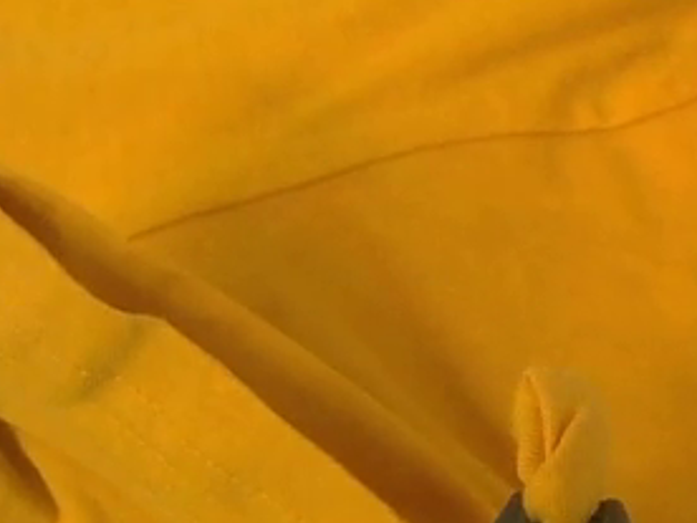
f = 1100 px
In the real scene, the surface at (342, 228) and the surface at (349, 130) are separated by 2 cm, point to point.
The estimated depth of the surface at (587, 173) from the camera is 23 cm.
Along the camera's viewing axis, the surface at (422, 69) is 24 cm out.
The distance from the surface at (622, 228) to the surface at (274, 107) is 8 cm.
